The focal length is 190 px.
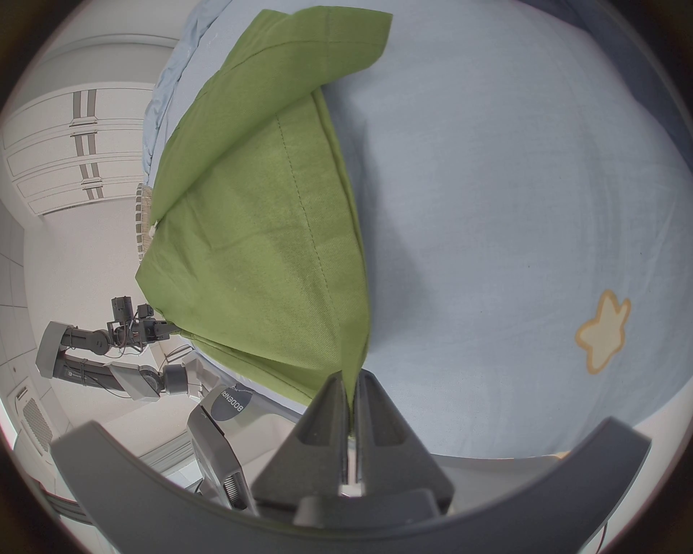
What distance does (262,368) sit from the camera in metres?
0.159

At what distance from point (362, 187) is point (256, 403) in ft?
0.933

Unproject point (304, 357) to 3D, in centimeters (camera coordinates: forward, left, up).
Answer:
(12.2, 2.9, -5.5)

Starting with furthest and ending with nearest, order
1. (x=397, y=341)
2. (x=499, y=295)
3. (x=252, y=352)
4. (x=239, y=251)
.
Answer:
(x=252, y=352) → (x=239, y=251) → (x=397, y=341) → (x=499, y=295)

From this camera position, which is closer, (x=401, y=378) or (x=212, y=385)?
(x=401, y=378)

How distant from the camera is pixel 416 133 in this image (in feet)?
0.215

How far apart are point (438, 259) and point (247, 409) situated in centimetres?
28.7

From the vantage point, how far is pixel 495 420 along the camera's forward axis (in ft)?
0.235

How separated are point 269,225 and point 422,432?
167 mm

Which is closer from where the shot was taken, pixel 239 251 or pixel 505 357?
pixel 505 357

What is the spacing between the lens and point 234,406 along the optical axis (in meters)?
0.213

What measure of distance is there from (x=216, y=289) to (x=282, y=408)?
0.163 metres

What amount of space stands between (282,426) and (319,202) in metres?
0.242

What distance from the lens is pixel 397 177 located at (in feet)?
0.246

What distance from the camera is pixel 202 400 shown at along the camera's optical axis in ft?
0.765

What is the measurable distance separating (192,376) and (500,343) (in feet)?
1.970

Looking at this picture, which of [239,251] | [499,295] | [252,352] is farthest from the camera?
[252,352]

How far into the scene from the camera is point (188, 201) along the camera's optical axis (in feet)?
0.468

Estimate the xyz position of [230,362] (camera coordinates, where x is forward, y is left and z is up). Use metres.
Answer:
(0.190, 0.138, -0.101)

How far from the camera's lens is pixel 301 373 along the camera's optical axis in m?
0.132

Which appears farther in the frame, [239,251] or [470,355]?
[239,251]

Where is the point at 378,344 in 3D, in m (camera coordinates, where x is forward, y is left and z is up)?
(0.100, -0.018, -0.037)

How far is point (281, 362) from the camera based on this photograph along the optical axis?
137 millimetres
